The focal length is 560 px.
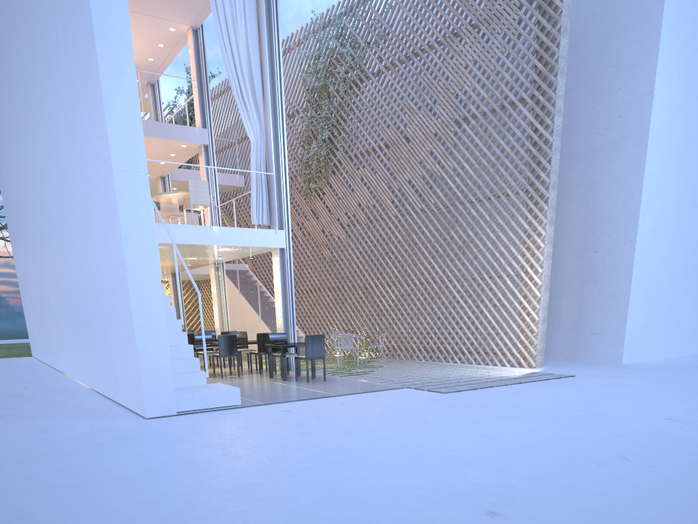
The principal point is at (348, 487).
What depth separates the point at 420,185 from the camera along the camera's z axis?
631 cm

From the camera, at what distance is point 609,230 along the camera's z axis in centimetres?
582

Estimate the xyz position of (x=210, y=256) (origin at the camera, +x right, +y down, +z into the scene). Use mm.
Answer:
(-1549, -2595, 6292)

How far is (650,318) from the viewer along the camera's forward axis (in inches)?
238

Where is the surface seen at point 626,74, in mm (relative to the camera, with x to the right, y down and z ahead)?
(2672, -3969, 5395)

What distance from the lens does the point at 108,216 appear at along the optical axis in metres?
3.35

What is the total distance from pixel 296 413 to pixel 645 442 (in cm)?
198

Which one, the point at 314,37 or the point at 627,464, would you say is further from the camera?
the point at 314,37

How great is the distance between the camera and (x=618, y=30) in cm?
538

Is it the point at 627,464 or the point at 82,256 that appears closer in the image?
the point at 627,464

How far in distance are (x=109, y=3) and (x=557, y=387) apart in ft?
12.0

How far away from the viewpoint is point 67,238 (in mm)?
4641

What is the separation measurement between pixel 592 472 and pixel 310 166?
23.2 feet

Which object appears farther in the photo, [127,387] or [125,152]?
[127,387]

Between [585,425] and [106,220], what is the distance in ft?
10.0

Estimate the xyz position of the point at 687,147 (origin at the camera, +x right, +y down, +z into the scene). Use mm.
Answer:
(3438, -3451, 5697)

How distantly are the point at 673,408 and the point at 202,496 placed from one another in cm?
291

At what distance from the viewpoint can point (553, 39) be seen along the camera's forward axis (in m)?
4.98

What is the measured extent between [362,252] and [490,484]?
6.03 meters

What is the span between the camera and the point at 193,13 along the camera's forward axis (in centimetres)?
612

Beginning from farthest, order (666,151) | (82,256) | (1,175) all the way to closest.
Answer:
(1,175) → (666,151) → (82,256)

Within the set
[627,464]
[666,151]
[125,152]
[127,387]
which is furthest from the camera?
[666,151]

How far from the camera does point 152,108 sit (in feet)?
26.1
